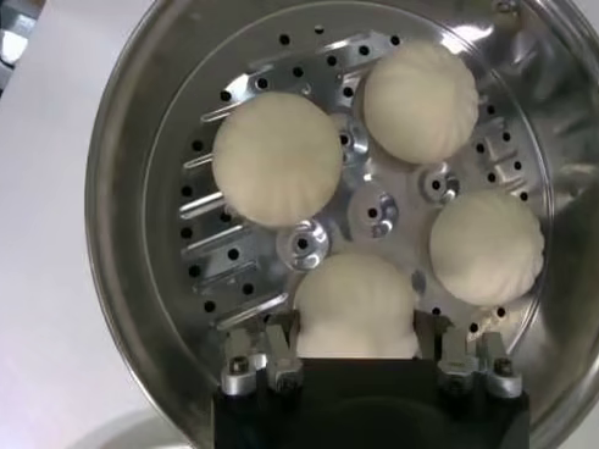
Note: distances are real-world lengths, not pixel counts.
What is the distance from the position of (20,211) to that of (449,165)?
0.36m

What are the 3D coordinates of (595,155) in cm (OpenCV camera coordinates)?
(17.4, -4.1, 21.7)

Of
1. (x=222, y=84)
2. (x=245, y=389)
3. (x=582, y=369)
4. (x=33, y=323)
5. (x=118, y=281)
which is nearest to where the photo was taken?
(x=245, y=389)

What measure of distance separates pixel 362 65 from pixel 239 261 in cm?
15.2

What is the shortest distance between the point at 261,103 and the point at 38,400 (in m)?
0.33

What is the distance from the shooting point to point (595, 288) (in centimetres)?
21.3

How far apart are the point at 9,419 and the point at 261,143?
336 millimetres

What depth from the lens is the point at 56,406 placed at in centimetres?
36.4

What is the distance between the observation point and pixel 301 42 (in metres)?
0.26

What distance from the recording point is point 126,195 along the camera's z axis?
199mm

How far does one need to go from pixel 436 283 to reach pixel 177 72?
0.20m

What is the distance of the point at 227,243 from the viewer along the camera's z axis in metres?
0.25

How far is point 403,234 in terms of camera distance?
0.867ft

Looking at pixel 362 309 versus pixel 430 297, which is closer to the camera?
pixel 362 309

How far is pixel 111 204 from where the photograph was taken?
17.9 cm

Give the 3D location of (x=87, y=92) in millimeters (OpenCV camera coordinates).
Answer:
(-191, -120, 382)

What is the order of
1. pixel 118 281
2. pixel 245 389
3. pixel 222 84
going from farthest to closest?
1. pixel 222 84
2. pixel 118 281
3. pixel 245 389

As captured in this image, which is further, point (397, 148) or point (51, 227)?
point (51, 227)

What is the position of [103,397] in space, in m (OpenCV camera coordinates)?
(-0.172, 0.153, 0.369)

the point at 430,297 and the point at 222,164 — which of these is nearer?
the point at 222,164

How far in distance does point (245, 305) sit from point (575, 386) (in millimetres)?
188

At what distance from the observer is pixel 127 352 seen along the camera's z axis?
6.74 inches

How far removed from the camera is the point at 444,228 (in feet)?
0.81
